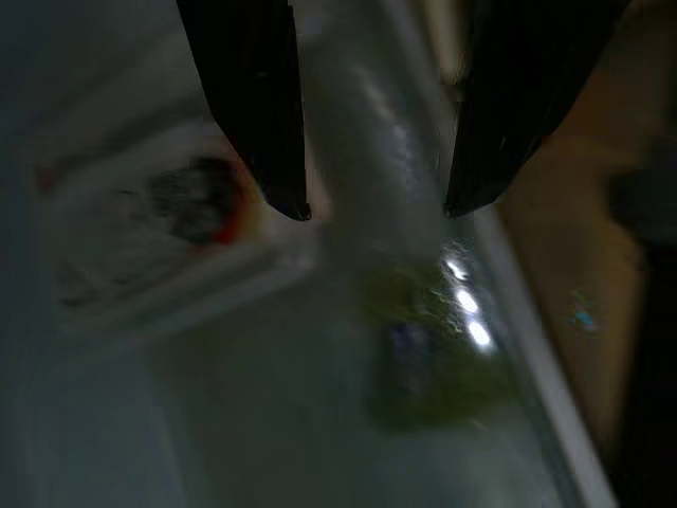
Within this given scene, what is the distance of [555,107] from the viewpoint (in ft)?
0.222

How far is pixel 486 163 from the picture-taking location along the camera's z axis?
83 mm

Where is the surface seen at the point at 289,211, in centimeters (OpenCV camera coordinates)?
(-1.1, -0.9, 9.9)

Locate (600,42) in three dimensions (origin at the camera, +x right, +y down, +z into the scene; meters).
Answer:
(0.038, -0.030, 0.061)

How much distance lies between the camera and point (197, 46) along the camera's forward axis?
0.065 meters

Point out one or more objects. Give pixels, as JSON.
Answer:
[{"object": "packaged tray", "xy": [160, 232]}]

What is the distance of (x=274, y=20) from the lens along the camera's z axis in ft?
0.204

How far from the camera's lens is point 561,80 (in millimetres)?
64

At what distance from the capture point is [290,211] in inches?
3.88

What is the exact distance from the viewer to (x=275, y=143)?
0.078 m

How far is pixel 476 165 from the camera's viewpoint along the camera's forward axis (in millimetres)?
85
